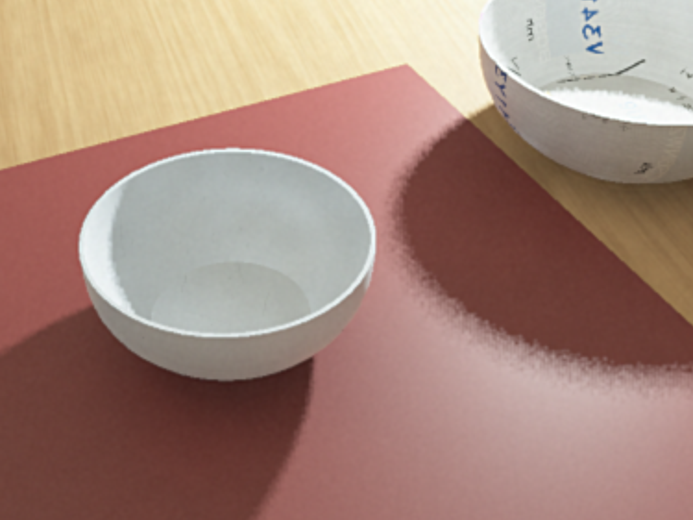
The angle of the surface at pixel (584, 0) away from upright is 16°.
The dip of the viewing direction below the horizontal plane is 40°.
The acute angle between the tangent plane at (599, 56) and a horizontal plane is 43°.
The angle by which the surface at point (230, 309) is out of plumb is 90°.
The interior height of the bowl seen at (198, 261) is 5 cm.
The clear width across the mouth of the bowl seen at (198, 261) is 13 cm.
